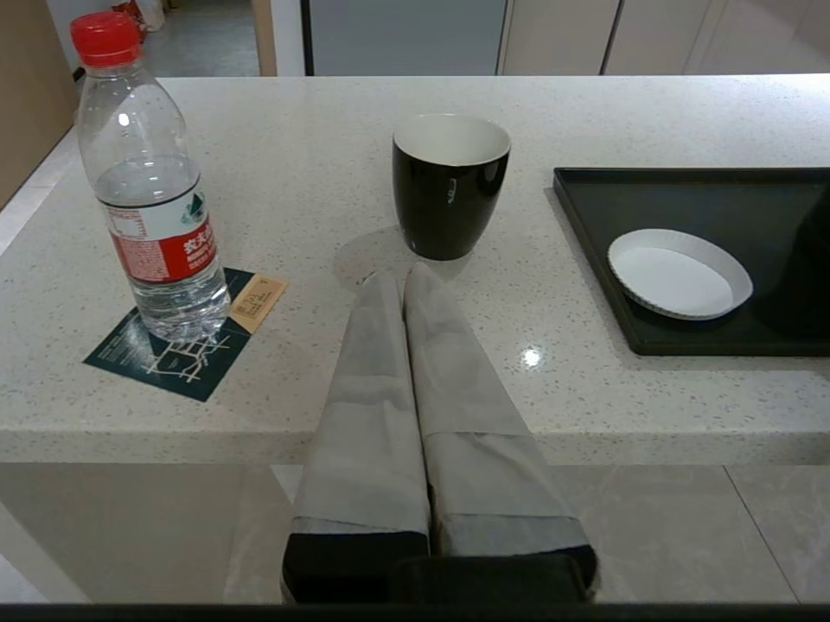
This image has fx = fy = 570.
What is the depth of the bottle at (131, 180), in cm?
31.8
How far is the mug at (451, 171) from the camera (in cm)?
47.2
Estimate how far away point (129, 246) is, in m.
0.339
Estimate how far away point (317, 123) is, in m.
0.671
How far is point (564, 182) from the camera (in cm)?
55.4
